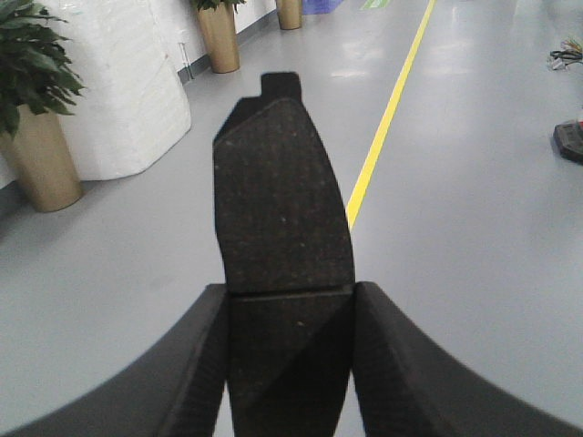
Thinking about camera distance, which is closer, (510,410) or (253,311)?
(510,410)

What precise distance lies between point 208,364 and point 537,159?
2.324m

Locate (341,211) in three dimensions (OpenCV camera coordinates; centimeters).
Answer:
(1.4, 0.2, 12.2)

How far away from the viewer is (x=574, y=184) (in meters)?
1.897

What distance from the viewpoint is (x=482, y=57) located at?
3.353m

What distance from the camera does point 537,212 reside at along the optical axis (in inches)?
69.64

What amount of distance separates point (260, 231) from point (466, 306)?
1.451 m

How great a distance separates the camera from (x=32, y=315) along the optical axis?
1629mm

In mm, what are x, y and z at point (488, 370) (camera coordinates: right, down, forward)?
(535, 451, 1222)

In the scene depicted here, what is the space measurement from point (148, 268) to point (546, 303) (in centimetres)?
139.6

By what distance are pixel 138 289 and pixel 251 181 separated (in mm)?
1667

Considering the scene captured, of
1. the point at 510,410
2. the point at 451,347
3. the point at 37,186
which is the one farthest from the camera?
the point at 37,186

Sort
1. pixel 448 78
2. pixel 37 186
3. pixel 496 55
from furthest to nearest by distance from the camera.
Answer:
pixel 496 55, pixel 448 78, pixel 37 186

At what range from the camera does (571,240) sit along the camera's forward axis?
5.289 ft

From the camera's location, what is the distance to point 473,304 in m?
1.423

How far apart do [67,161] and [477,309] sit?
197.0 centimetres

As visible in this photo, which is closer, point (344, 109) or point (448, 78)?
point (344, 109)

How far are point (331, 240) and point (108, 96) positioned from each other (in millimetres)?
2370

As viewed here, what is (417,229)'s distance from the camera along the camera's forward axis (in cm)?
176.1

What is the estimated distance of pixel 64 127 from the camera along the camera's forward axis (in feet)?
7.545

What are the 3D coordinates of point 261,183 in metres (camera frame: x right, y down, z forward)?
(-0.008, -0.006, 0.119)

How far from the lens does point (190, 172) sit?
2.401 m

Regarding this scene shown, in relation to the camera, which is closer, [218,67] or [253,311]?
[253,311]
